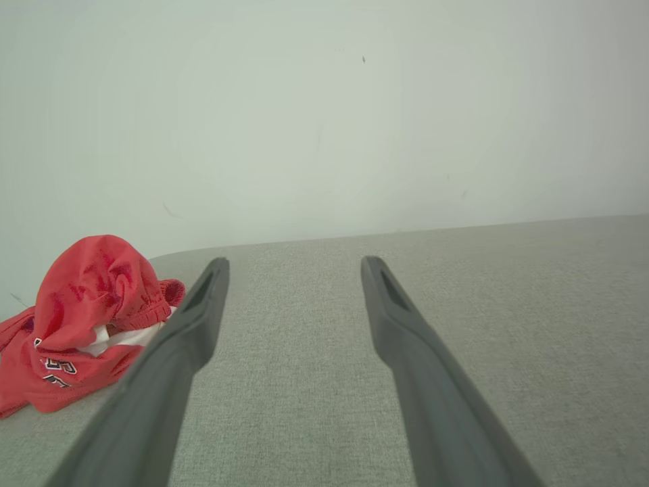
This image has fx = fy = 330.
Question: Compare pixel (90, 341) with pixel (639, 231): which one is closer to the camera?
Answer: pixel (90, 341)

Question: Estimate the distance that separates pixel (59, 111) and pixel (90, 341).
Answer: 57.0 cm

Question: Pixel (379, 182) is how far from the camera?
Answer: 65.0 cm

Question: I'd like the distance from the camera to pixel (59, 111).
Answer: 57.5 cm

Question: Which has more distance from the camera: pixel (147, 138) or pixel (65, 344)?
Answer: pixel (147, 138)

